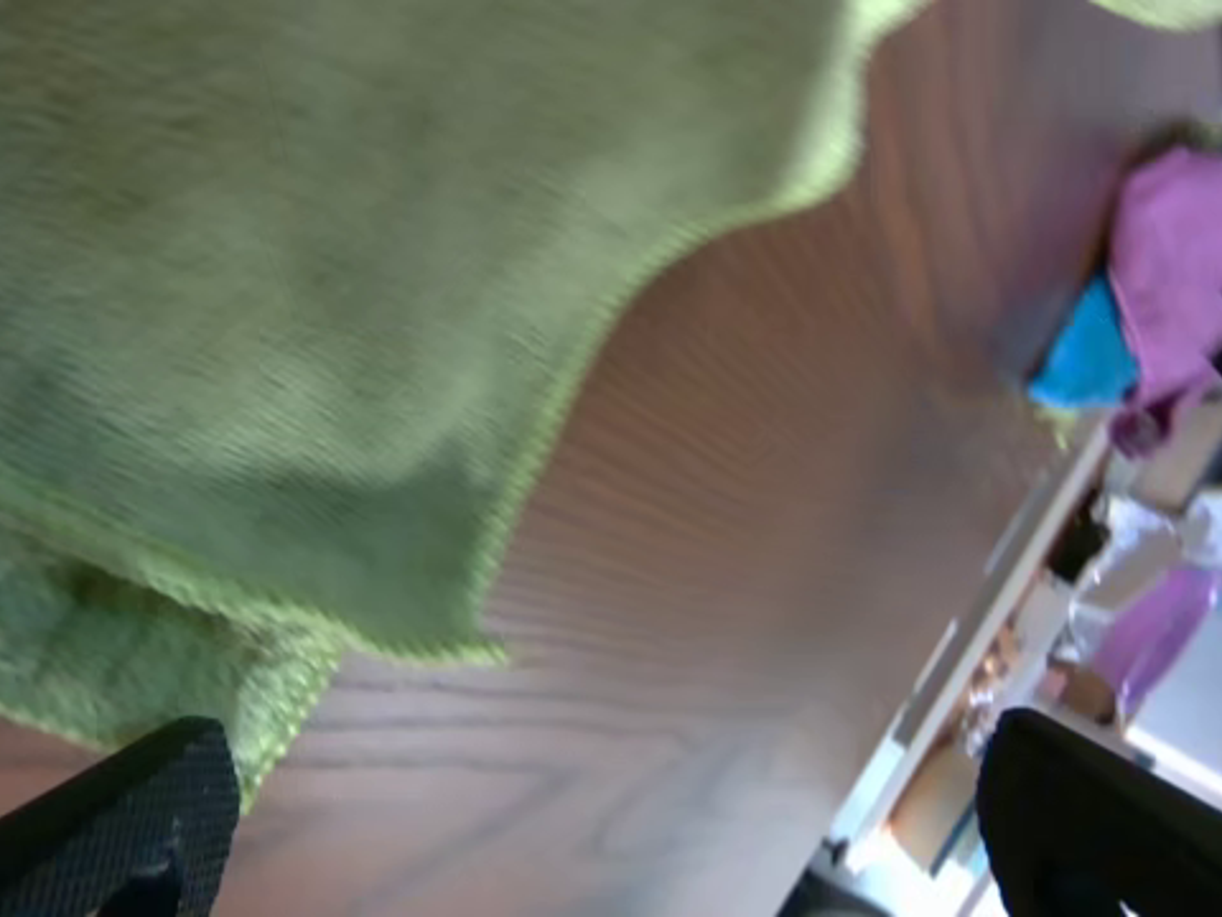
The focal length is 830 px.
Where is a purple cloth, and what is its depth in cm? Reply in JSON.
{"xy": [1149, 635], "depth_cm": 148.4}
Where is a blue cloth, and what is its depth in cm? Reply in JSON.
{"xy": [1085, 378], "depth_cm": 52.3}
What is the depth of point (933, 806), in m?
1.052
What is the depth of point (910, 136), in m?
0.227
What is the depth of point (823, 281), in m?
0.227
